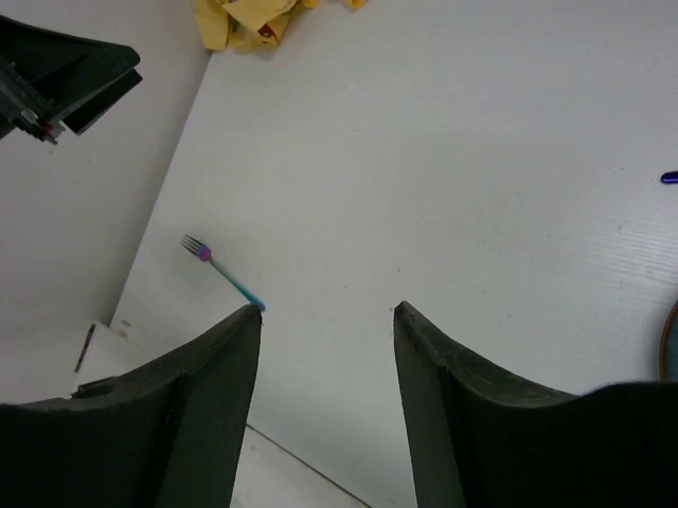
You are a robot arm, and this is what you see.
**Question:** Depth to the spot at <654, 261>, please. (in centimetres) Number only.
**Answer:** 36.3

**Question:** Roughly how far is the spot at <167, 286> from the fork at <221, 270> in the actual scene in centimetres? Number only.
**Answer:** 13.1

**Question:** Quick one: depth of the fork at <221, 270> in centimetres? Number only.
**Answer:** 64.6

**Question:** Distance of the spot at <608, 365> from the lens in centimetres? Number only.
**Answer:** 36.3

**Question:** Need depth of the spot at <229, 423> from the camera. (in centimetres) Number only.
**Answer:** 10.9

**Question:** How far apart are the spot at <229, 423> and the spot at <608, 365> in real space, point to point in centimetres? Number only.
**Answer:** 37.0

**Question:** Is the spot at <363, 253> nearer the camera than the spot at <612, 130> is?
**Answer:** No

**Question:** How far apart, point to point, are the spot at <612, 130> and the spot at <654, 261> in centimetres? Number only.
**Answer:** 13.5

